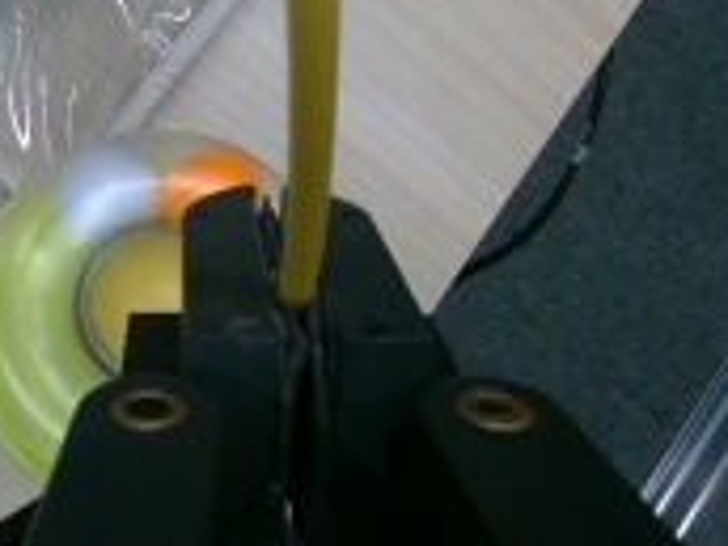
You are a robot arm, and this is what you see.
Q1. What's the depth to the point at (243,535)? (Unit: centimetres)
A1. 8.5 cm.

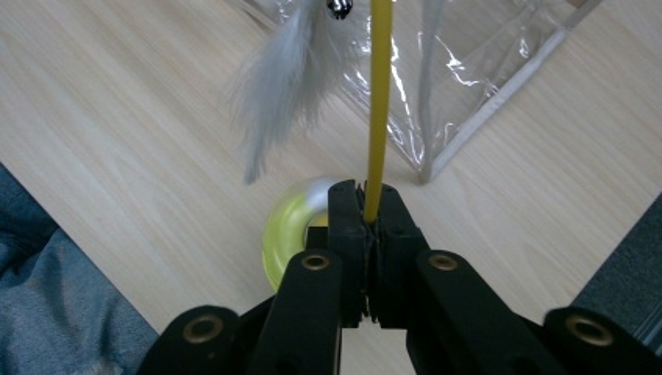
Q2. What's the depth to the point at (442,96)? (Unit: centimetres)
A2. 29.3 cm.

